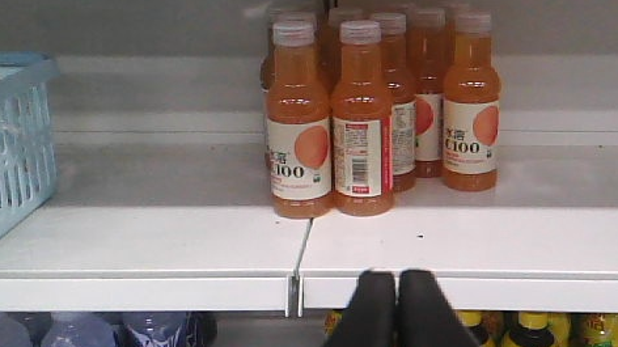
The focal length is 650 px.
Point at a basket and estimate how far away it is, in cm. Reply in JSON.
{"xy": [16, 149], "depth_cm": 63.5}
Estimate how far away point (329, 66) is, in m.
0.667
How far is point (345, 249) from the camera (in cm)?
61.2
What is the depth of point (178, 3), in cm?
83.1
